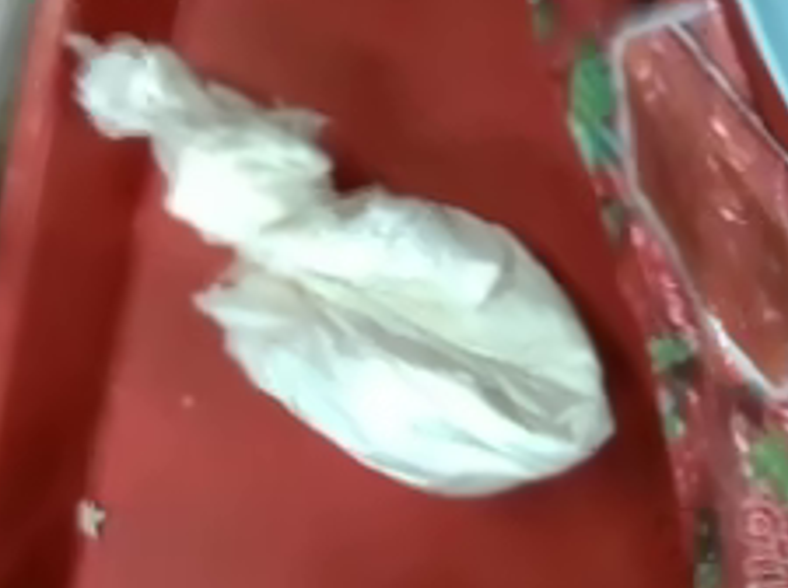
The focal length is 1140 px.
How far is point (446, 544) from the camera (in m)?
0.181
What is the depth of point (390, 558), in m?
0.181
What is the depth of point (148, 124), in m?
0.150
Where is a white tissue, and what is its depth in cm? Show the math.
Position in the image: (365, 306)
Edges: (252, 383), (371, 189)
Apparent span = sqrt((371 - 252)**2 + (383 - 189)**2) = 228 px
True span ~ 3.1 cm
Depth = focal length * true span / apparent span = 1140 * 3.1 / 228 = 15.5 cm
